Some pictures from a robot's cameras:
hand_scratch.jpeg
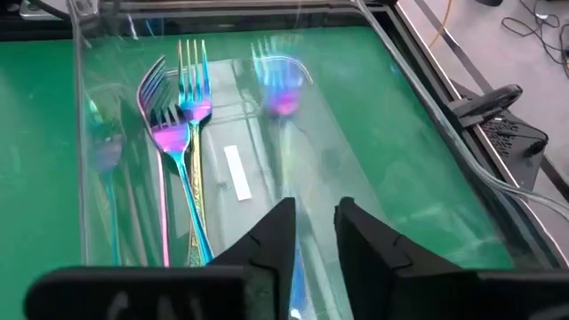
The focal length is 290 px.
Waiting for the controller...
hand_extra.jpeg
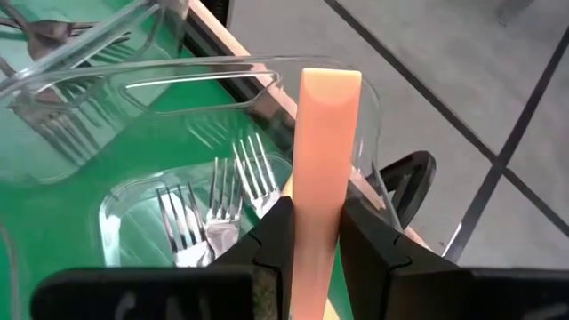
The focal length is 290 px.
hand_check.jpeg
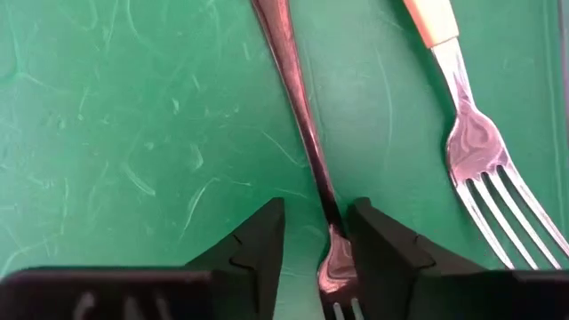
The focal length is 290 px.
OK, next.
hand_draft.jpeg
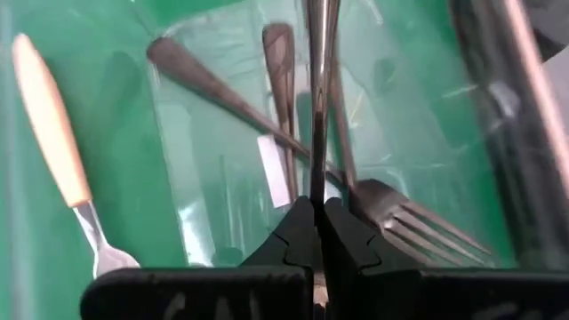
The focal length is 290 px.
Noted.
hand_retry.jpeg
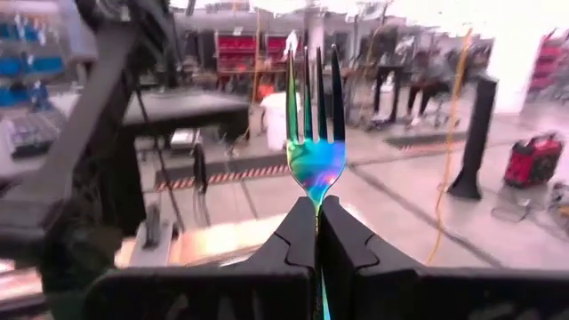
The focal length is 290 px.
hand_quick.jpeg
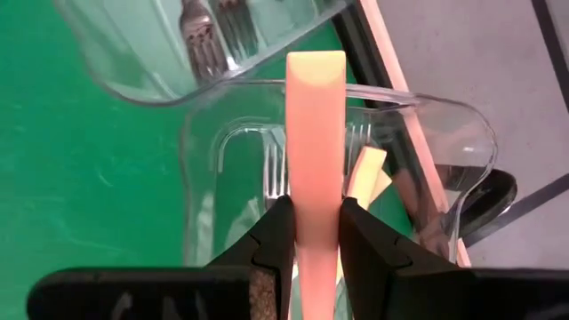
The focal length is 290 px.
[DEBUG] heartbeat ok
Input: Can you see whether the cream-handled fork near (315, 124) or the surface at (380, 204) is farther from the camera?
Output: surface at (380, 204)
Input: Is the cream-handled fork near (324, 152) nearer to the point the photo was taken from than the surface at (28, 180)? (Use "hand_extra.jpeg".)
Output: yes
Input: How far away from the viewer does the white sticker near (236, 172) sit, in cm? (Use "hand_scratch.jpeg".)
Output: 21
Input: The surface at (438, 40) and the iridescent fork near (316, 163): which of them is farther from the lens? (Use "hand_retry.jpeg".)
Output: surface at (438, 40)
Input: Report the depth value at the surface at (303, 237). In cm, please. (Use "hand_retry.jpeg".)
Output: 7
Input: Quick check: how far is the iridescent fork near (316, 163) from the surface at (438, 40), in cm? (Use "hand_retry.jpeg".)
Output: 486
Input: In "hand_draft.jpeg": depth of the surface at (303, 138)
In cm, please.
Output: 16
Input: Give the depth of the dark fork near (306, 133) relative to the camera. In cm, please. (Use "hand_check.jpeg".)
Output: 9
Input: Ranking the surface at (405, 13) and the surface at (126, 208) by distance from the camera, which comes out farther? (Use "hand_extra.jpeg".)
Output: surface at (405, 13)
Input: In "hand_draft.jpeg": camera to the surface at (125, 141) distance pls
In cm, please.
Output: 17
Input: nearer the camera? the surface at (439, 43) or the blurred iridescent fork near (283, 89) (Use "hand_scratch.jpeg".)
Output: blurred iridescent fork near (283, 89)
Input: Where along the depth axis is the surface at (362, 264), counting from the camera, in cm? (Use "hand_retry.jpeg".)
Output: 6
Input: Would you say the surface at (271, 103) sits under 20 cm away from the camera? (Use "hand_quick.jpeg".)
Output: no
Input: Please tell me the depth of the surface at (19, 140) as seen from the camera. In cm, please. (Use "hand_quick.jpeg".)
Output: 21
